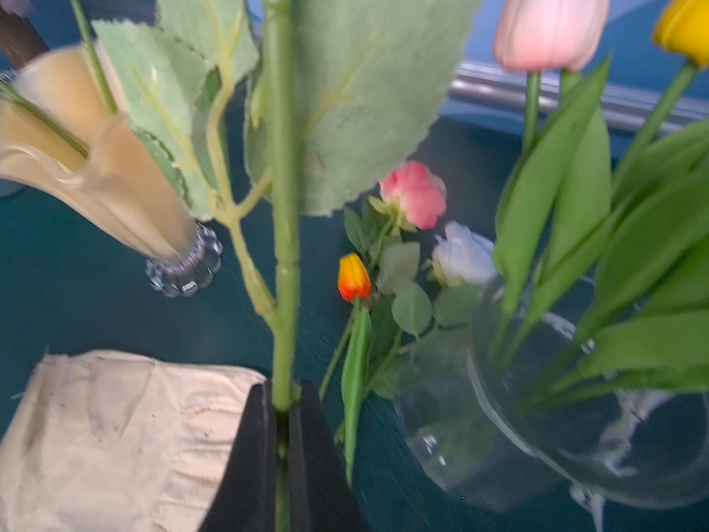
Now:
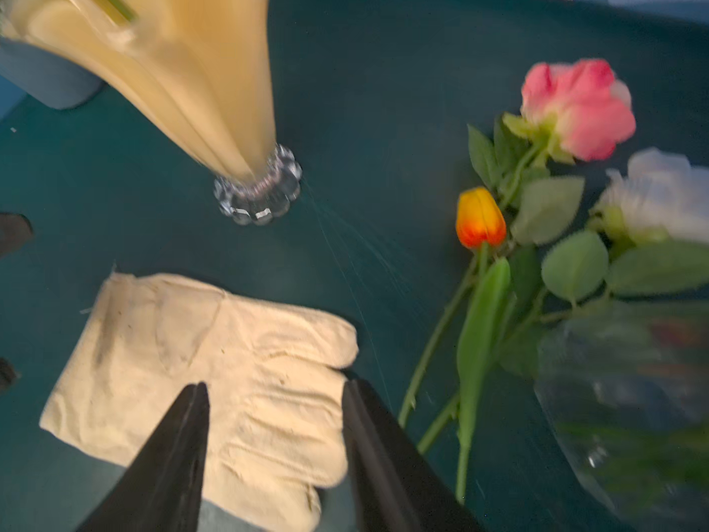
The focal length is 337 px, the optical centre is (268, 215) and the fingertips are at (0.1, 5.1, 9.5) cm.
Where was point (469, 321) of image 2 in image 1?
[347, 361]
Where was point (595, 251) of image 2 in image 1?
[421, 298]
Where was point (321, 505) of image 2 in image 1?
out of view
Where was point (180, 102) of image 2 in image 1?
[115, 211]
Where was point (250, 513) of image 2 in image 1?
out of view
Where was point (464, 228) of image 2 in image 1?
[342, 286]
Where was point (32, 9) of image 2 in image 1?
out of view
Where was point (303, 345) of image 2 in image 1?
[224, 399]
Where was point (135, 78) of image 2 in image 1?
[81, 198]
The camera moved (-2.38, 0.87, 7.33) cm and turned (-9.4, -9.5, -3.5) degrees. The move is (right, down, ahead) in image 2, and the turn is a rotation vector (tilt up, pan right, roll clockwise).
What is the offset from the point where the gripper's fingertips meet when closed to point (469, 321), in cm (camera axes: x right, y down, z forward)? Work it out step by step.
In image 1: (347, 361)
Lens distortion: small
Corrected for the turn = (347, 361) rotated by (9.4, 9.5, 3.5) degrees = (395, 311)
Parallax in x = 395 - 469 = -74 px
Pixels from centre = 395 - 268 = 127 px
Depth = (focal length * move right - pixels from centre * move ahead) / parallax = (337 * (-2.38) - 127 * 7.33) / (-74) = (-802.06 - 930.91) / (-74) = -1732.97 / (-74) = 23.4 cm
Right of the camera ≈ 14.0 cm
Down from the camera ≈ 6.9 cm
Offset = (right, down, depth) - fingertips = (14.0, 6.9, 23.4) - (0.1, 5.1, 9.5) = (13.9, 1.8, 13.9) cm
Would closing now pinch that exact spot? no
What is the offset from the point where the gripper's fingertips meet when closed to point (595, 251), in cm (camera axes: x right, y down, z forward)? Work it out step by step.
In image 1: (421, 298)
Lens distortion: small
Corrected for the turn = (421, 298) rotated by (9.4, 9.5, 3.5) degrees = (484, 257)
Parallax in x = 484 - 595 = -111 px
Pixels from centre = 484 - 268 = 216 px
Depth = (focal length * move right - pixels from centre * move ahead) / parallax = (337 * (-2.38) - 216 * 7.33) / (-111) = (-802.06 - 1583.28) / (-111) = -2385.34 / (-111) = 21.5 cm
Right of the camera = (x - centre x) * depth / focal length = (595 - 268) * 21.5 / 337 = 20.9 cm
Down from the camera = (y - centre y) * depth / focal length = (251 - 215) * 21.5 / 337 = 2.3 cm
Offset = (right, down, depth) - fingertips = (20.9, 2.3, 21.5) - (0.1, 5.1, 9.5) = (20.8, -2.8, 12.0) cm
Would closing now pinch that exact spot? no
